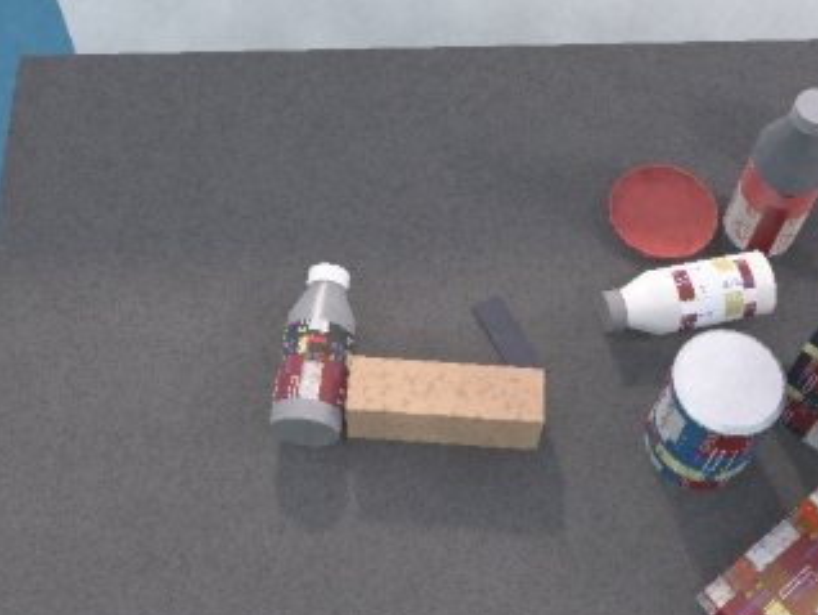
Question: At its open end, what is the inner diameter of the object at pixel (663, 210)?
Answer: 8 centimeters

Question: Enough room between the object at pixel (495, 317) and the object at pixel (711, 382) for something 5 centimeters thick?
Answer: Yep

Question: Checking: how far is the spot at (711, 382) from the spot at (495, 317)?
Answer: 19 centimeters

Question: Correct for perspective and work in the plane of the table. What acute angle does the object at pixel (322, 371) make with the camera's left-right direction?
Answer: 84 degrees

